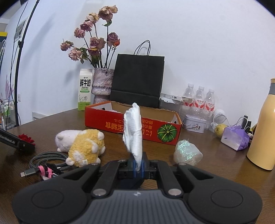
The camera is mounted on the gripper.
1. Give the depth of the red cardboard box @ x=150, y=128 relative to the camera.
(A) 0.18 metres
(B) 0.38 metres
B
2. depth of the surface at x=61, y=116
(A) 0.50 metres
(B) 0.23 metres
A
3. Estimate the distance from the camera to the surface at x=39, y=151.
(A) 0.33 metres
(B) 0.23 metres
B
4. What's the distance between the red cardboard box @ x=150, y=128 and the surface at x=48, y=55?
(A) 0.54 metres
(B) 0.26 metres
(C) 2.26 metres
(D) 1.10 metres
D
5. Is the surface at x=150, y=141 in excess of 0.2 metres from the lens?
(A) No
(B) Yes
B
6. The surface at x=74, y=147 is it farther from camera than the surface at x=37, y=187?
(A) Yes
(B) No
A
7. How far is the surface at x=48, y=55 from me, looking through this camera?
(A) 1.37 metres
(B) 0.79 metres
B
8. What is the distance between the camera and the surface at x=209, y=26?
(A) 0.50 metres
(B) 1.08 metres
A
